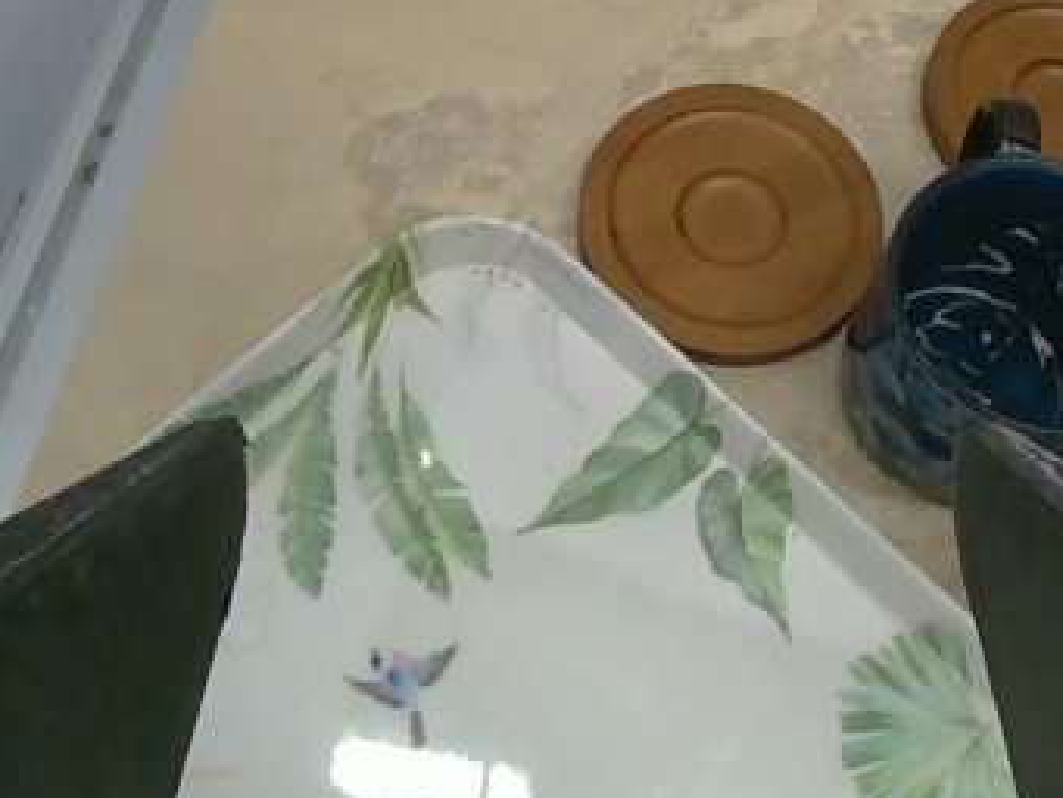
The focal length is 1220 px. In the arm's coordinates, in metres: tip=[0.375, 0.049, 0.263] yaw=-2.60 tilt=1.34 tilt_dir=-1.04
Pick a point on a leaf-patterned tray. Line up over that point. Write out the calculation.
Leaf-patterned tray: at (562, 649)
Going straight down, the gripper lands at: (573, 720)
Offset right in the picture ≈ -0.004 m
Offset up in the picture ≈ 0.020 m
Picture right, in the arm's axes = (cos(yaw), sin(yaw)) = (cos(-2.60), sin(-2.60)) = (-0.857, -0.516)
Picture up, in the arm's axes = (-sin(yaw), cos(yaw)) = (0.516, -0.857)
Move = offset right · picture right + offset up · picture up = -0.004 · (-0.857, -0.516) + 0.020 · (0.516, -0.857) = (0.014, -0.015) m
Target = tip + move = (0.375, 0.049) + (0.014, -0.015) = (0.389, 0.034) m
Distance to move = √(0.014² + (-0.015)²) = 0.021 m
Lined up already (within 0.02 m)? 0.021 ≥ 0.02, so no
